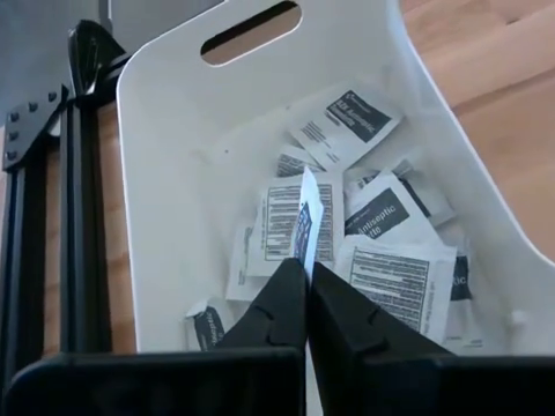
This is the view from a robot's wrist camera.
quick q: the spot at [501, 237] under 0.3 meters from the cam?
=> yep
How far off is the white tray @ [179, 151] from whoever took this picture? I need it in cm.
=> It's about 21.8 centimeters away.
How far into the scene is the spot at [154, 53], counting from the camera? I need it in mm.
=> Estimated at 190 millimeters.
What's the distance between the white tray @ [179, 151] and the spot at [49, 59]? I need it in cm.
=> I get 215.4 centimeters.
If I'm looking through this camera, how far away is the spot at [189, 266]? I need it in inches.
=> Roughly 6.9 inches.
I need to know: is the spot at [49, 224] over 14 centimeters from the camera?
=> yep
